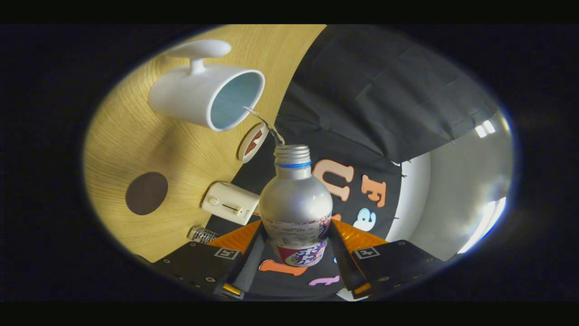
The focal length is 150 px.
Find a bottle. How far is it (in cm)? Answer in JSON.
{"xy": [294, 197], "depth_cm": 10.4}
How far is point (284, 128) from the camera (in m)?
0.909
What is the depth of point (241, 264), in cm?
6.7
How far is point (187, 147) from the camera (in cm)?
20.8
